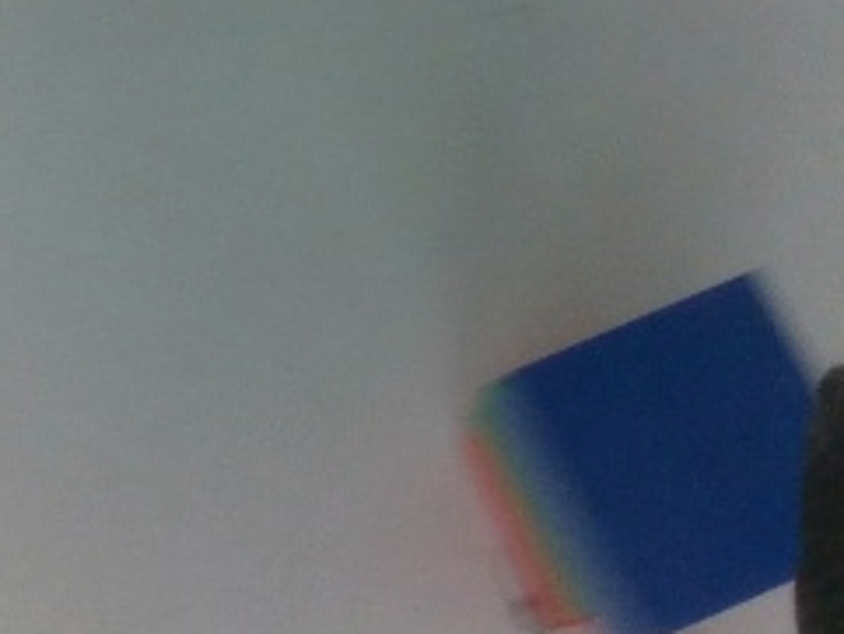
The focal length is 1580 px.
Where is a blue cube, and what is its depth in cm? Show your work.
Location: (663, 485)
Endpoints: (596, 334), (713, 615)
Span in the image = sqrt((713 - 596)^2 + (615 - 334)^2) = 304 px
Physical span ≈ 5.0 cm
Distance from the camera = focal length * physical span / span in the image = 1580 * 5.0 / 304 = 26.0 cm
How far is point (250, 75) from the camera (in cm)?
45.8
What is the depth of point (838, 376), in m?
0.114
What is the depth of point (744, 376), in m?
0.276
